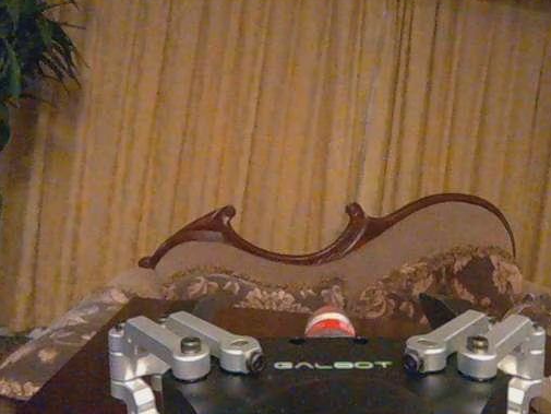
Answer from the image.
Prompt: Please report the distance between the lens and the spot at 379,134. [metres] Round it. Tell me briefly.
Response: It's roughly 2.4 m from the lens.

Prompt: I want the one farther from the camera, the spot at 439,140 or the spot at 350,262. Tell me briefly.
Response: The spot at 439,140, by depth.

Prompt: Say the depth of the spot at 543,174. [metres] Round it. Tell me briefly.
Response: It's 2.5 m away.

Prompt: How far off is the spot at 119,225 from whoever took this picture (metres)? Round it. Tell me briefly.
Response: It's roughly 2.4 m from the lens.

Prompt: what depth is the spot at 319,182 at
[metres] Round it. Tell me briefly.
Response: It's about 2.4 m away.

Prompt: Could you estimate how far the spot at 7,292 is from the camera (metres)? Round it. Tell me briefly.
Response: 2.3 m.

